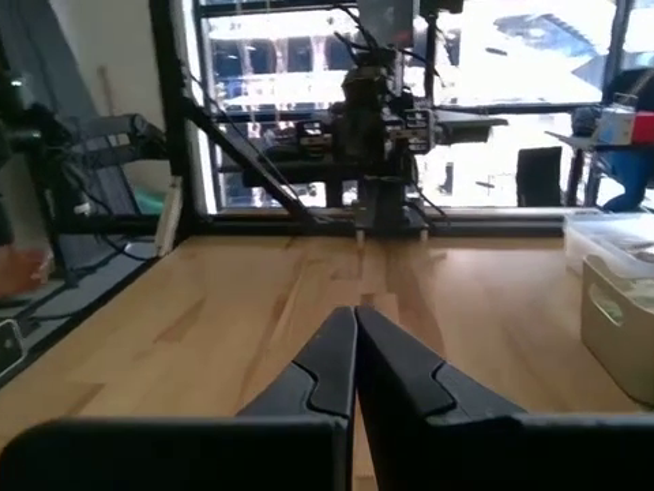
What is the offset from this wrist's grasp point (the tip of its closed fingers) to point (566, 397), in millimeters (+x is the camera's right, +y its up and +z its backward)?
(187, -106, -256)

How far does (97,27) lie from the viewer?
3.138 m

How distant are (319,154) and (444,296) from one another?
26.32 inches

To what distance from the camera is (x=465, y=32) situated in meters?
3.237

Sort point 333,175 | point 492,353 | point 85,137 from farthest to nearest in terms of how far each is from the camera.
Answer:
point 333,175
point 85,137
point 492,353

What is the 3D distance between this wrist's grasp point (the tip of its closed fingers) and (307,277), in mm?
498

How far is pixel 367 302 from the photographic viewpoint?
53.2 cm

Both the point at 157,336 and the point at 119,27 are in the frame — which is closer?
the point at 157,336

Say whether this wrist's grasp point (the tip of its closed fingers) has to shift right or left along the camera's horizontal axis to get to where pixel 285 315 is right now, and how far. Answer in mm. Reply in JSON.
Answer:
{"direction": "left", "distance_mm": 56}

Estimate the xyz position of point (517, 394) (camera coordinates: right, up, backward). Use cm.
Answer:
(15.8, -12.4, -37.0)

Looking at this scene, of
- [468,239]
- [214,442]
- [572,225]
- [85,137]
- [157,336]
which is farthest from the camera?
[85,137]

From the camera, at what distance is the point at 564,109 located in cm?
326.3

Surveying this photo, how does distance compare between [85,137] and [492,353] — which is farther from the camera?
[85,137]

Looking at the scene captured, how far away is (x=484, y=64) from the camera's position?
10.746 feet

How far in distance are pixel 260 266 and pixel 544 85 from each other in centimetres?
332.0

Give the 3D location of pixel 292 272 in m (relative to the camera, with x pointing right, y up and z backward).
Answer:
(-0.049, -0.037, -0.622)

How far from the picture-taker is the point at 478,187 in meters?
3.520

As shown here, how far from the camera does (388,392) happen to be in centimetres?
7.4

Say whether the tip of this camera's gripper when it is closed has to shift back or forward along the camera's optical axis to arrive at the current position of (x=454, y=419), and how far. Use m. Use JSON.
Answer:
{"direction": "back", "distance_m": 0.052}

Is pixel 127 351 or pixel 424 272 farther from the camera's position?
pixel 424 272

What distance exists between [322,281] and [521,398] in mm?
290

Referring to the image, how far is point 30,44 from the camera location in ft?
8.007

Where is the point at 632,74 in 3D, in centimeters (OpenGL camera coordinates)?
(177.7, 99.4, -259.1)

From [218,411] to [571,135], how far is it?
8.460 ft

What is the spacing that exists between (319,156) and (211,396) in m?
0.828

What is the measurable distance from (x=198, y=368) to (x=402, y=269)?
31.8 centimetres

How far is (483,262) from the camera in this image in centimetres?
63.7
